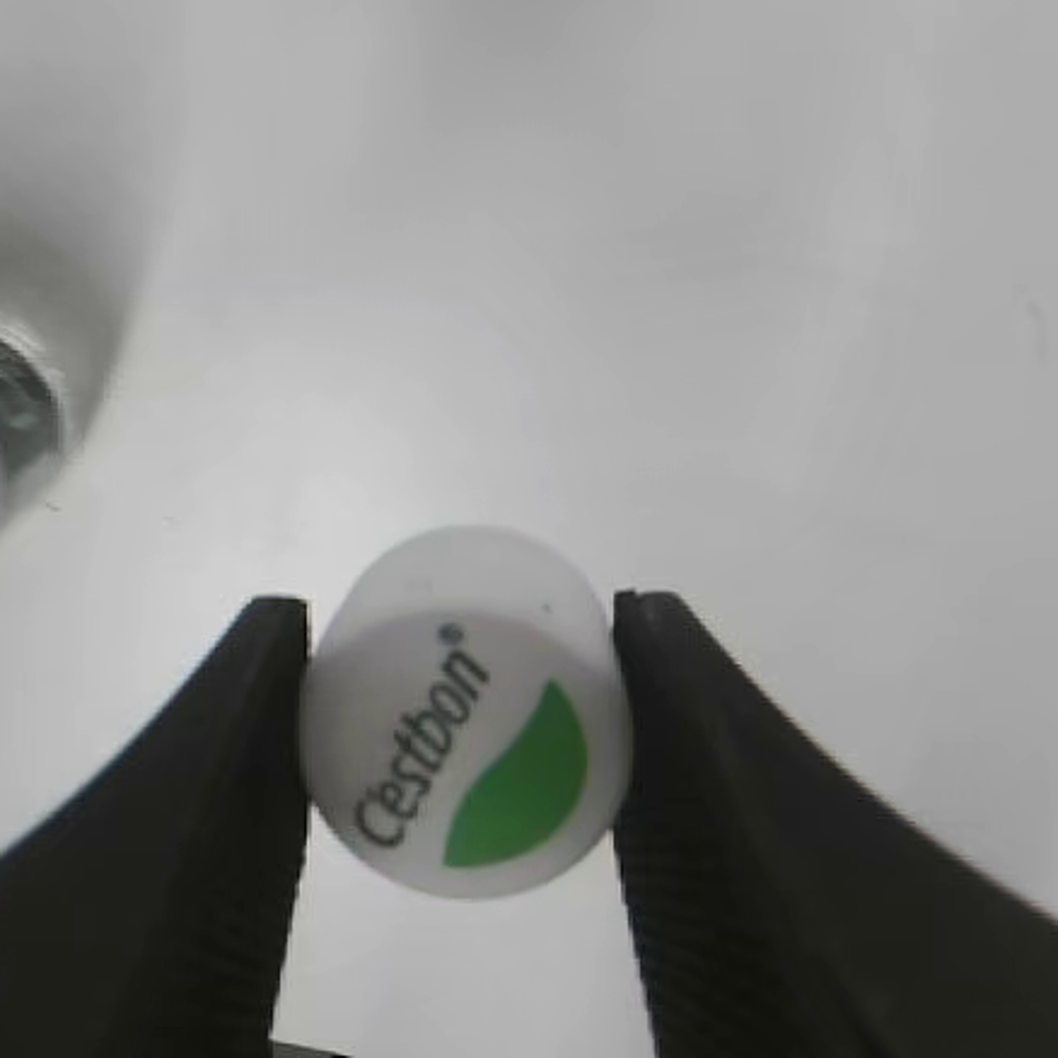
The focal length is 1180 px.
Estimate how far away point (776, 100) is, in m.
0.30
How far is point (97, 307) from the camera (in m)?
0.30
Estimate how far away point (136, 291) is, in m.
0.30
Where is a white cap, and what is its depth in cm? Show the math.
Position in the image: (462, 706)
Edges: (303, 712), (626, 712)
Apparent size = 626 - 303 = 323 px
Actual size ≈ 2.8 cm
Distance from the camera = focal length * actual size / apparent size = 1180 * 2.8 / 323 = 10.2 cm
